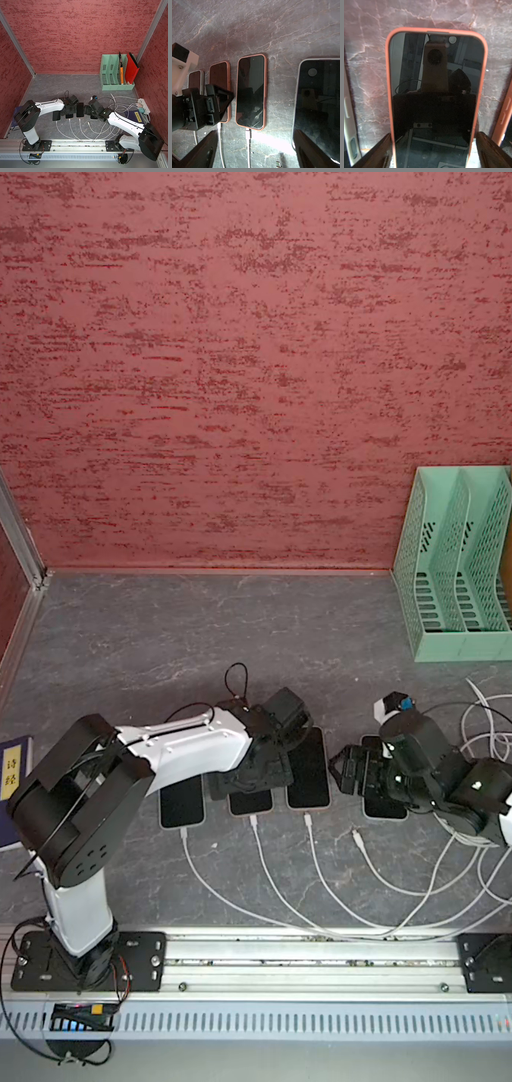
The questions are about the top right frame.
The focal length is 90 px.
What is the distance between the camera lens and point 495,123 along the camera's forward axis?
91 millimetres

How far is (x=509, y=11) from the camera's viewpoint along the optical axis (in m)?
0.07

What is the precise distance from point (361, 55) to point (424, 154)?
0.342ft

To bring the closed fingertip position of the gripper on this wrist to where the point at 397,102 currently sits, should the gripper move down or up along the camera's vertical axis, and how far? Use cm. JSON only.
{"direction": "up", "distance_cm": 3.5}

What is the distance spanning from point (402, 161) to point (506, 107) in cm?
11.3

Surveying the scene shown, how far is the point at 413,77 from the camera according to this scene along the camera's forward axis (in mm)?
79

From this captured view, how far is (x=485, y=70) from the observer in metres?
0.08

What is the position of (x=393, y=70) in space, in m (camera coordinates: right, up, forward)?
(-0.028, 0.010, 0.078)

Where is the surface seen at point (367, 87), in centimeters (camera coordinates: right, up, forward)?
(-5.4, -0.3, 9.0)

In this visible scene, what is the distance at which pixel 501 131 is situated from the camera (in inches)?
3.28

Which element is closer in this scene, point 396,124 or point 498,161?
point 498,161

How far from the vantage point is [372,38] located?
0.08 meters

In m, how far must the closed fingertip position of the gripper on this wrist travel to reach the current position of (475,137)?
0.04

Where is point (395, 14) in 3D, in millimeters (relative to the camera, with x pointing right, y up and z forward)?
(-25, 51, 75)

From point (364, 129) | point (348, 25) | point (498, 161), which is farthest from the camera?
point (364, 129)

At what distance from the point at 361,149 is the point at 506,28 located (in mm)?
176

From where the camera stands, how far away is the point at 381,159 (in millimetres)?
80

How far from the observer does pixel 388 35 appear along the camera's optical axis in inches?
3.11

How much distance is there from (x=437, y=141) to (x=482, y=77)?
0.224 feet

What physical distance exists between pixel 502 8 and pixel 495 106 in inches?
3.10

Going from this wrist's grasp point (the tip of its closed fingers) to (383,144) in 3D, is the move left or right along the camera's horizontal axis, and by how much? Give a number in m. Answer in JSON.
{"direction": "left", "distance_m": 0.044}

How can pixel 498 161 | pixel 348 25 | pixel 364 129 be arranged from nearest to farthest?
1. pixel 498 161
2. pixel 348 25
3. pixel 364 129

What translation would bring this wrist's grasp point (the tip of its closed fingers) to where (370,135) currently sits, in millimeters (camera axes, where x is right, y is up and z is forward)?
(-66, 0, 7)

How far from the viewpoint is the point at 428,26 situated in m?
0.07

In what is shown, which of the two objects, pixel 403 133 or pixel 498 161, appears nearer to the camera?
pixel 498 161

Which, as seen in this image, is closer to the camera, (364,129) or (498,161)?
(498,161)
